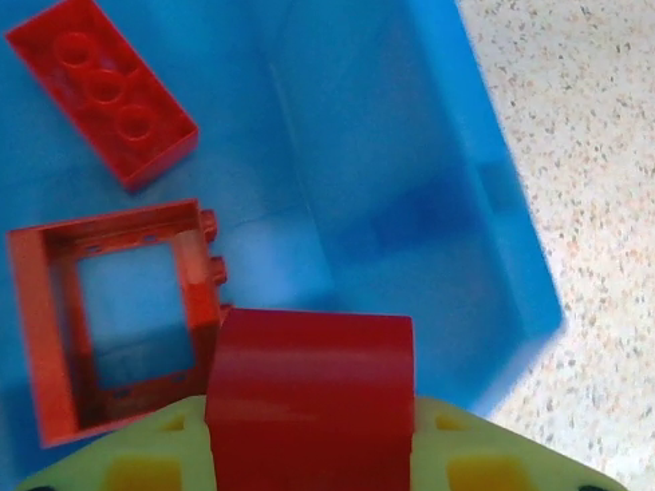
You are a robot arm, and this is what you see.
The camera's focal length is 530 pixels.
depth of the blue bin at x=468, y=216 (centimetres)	11.6
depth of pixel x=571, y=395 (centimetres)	23.3
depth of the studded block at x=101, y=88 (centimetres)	17.3
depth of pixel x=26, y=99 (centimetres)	18.6
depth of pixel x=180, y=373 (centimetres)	18.6
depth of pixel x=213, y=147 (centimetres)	20.3
